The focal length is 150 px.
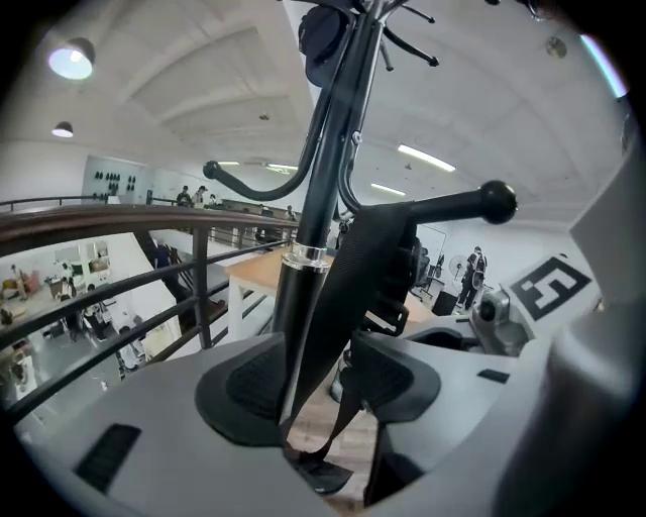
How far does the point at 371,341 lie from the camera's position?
0.239 ft

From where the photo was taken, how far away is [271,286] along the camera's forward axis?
0.566 meters

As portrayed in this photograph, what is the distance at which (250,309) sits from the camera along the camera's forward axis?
125.4cm

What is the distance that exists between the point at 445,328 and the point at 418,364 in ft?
0.351

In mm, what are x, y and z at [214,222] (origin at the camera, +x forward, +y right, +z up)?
(574, -459, 154)

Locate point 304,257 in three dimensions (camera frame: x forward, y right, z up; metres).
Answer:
(0.128, -0.014, 0.000)

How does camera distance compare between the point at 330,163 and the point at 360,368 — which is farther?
the point at 330,163

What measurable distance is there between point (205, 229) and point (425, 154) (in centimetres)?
338.0

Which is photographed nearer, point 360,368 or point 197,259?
point 360,368

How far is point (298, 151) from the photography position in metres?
4.043

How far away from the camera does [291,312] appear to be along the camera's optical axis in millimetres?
130

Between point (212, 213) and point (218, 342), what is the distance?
0.766 m

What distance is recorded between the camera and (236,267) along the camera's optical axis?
61.9cm

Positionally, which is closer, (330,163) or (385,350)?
(385,350)

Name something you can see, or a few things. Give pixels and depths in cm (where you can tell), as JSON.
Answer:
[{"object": "black bag", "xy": [389, 262]}, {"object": "wide black strap", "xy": [339, 303], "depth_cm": 10.3}]

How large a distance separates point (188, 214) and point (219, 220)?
0.527 feet

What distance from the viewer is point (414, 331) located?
13.2 centimetres

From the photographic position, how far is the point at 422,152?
83.47 inches
